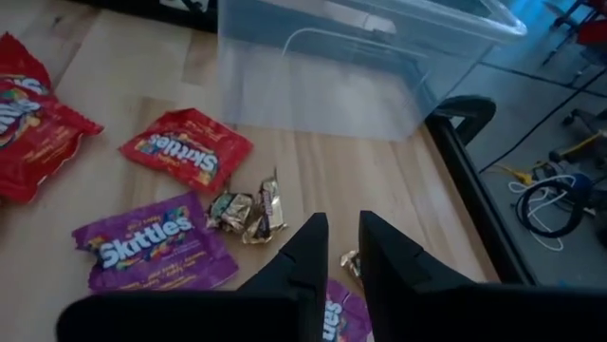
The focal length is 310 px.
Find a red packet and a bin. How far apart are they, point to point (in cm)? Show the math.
Red packet: at (188, 146), depth ≈ 24.7 cm
Bin: at (340, 66), depth ≈ 25.5 cm
Difference in the image plane ≈ 13.9 cm
Depth difference = 25.5 - 24.7 = 0.8 cm
Total distance = √(difference in the image plane² + depth difference²) = √(13.9² + 0.8²) = 13.9 cm
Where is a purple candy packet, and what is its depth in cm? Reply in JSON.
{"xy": [346, 327], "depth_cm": 20.0}
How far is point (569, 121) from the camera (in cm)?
265.1
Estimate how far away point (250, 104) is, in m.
0.278
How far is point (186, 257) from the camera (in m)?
0.200
